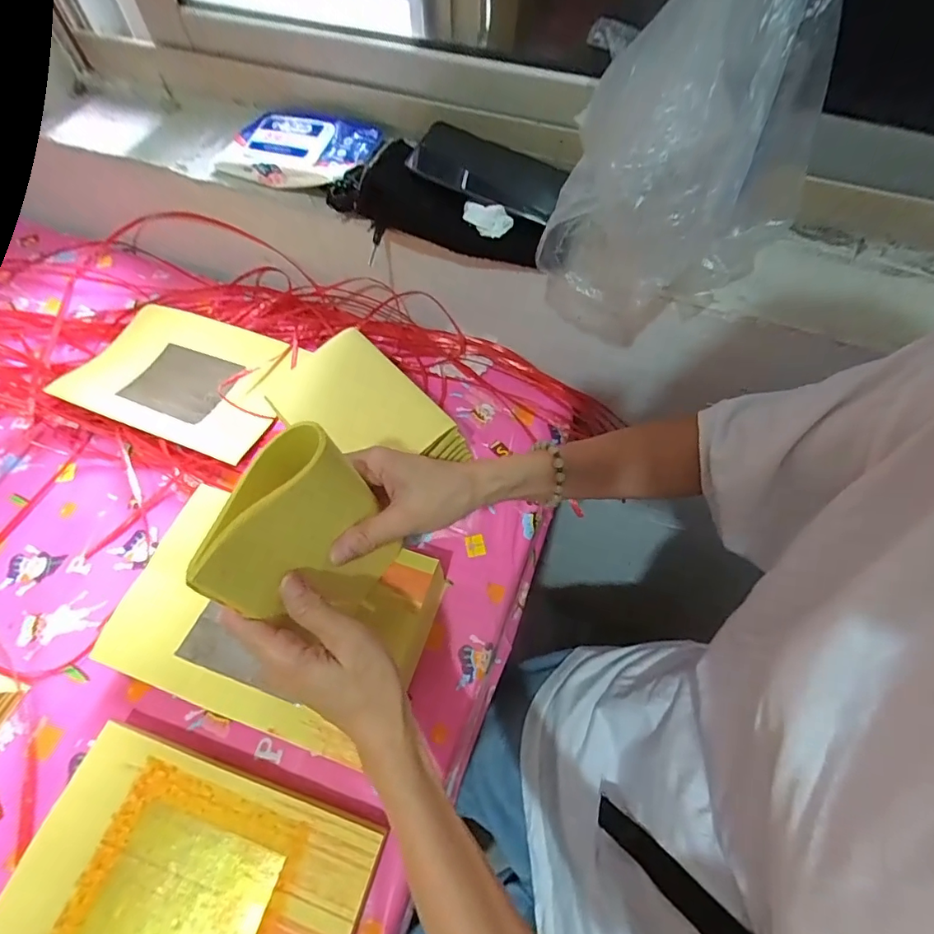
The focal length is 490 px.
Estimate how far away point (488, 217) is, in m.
0.457
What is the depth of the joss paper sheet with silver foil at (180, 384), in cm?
54.9
